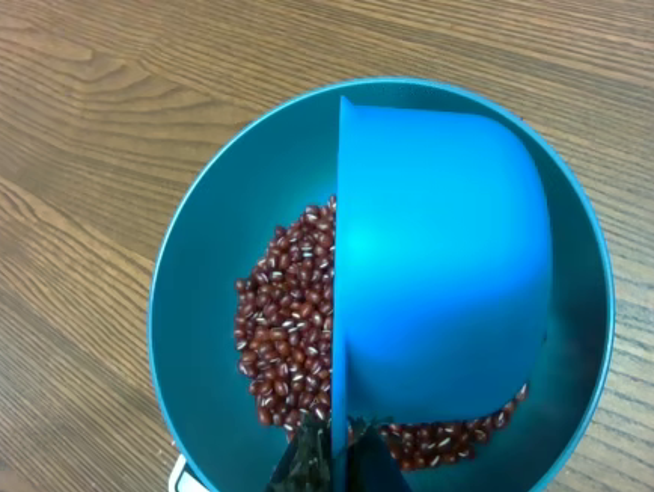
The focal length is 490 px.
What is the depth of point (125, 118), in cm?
36.1
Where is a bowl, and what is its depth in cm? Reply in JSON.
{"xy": [268, 174], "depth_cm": 21.8}
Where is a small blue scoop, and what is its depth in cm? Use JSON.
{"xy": [442, 246], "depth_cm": 8.9}
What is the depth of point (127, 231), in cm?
33.6
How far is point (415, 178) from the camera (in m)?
0.092
